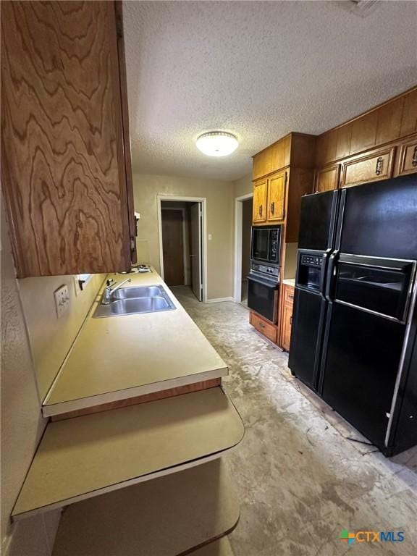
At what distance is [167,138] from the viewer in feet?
7.71

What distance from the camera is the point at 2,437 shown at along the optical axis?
0.54 meters

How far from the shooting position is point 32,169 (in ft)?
2.05

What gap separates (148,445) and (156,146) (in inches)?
111

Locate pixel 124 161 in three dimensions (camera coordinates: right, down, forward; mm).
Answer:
(-262, -364, 688)

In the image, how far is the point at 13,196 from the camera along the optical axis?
0.63m

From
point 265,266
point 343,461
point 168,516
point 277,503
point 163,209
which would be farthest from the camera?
point 163,209

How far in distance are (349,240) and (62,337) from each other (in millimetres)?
1849

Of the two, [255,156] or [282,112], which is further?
[255,156]

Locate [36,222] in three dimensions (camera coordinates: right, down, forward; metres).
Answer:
(-0.52, -0.17, 0.66)

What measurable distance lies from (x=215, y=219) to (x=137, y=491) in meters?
4.07

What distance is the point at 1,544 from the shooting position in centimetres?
51

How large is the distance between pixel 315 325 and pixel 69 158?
1954mm

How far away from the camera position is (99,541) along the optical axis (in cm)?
73

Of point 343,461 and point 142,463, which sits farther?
point 343,461

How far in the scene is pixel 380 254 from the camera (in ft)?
4.50

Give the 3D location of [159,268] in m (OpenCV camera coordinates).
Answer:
(-0.94, -0.19, 4.21)

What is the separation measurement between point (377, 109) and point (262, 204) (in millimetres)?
1338

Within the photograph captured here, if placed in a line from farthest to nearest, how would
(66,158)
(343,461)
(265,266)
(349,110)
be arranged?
(265,266) → (349,110) → (343,461) → (66,158)

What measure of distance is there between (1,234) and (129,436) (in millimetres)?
758

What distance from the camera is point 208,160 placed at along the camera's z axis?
10.1 feet

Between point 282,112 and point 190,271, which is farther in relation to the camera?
point 190,271

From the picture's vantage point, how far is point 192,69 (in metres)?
1.36
